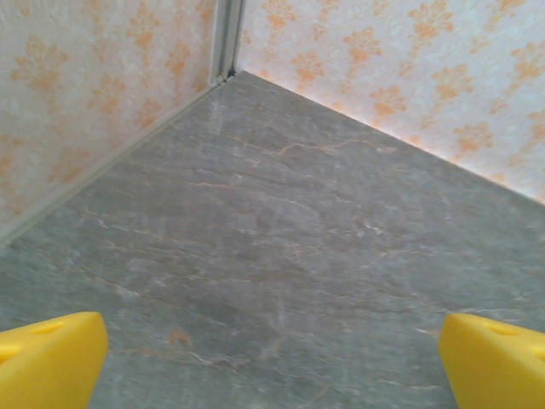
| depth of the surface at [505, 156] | 0.511 m |
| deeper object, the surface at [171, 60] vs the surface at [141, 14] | the surface at [171, 60] |
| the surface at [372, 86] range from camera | 0.533 m |
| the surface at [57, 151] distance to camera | 0.366 m |
